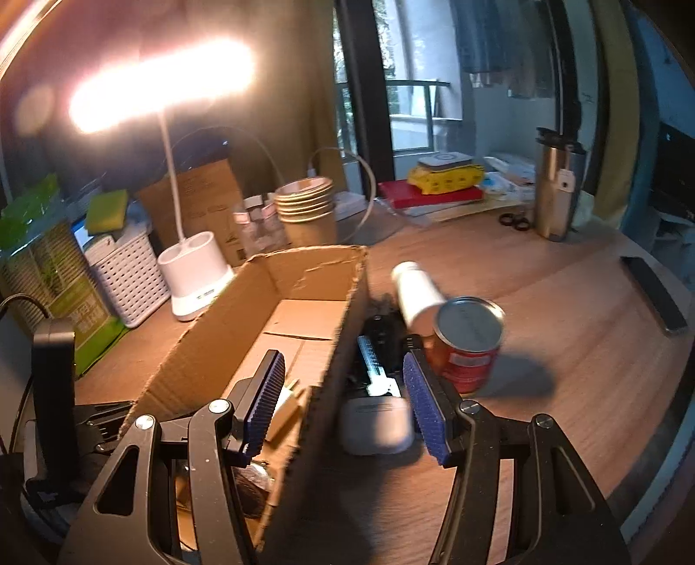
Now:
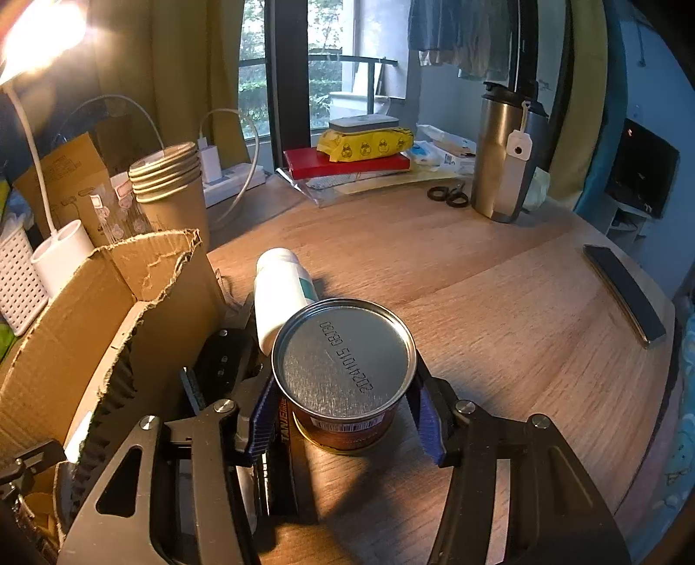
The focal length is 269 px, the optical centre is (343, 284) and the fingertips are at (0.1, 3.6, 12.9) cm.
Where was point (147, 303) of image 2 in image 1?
[297, 300]
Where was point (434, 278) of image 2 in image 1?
[509, 284]
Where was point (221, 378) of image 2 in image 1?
[382, 345]
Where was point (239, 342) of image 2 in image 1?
[390, 323]
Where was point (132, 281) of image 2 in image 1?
[285, 283]
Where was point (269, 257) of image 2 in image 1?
[402, 268]
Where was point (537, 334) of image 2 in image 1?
[580, 321]
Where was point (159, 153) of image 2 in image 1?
[293, 183]
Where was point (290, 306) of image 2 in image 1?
[426, 301]
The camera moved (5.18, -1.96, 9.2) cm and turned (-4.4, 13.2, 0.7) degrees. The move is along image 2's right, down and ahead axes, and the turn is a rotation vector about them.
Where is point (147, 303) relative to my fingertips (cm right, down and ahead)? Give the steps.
In image 1: (297, 300)
Lens distortion: too large to triangulate
Depth ≈ 19.4 cm
Right of the camera ≈ -17.7 cm
Down from the camera ≈ 1.7 cm
Offset = (right, down, depth) - fingertips = (-17.7, 1.7, 19.4) - (0.1, 3.6, 12.9) = (-17.8, -1.9, 6.5) cm
Between the fingers? no
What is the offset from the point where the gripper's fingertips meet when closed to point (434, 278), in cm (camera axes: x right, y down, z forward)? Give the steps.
In image 1: (509, 284)
Lens distortion: large, but it mostly cancels out here
Corrected for the turn = (509, 284) rotated by (4.4, -13.2, -0.7) degrees = (433, 263)
Shift in y = 263 - 278 = -15 px
Pixels from centre = 263 - 284 = -21 px
Depth = (focal length × move down - pixels from centre × move ahead) / shift = (269 × (-1.96) - (-21) × 9.2) / (-15) = (-527.24 - (-193.2)) / (-15) = -334.04 / (-15) = 22.3 cm
Right of the camera ≈ 7.9 cm
Down from the camera ≈ -0.5 cm
Offset = (right, down, depth) - fingertips = (7.9, -0.5, 22.3) - (0.1, 3.6, 12.9) = (7.8, -4.1, 9.4) cm
Between the fingers? no
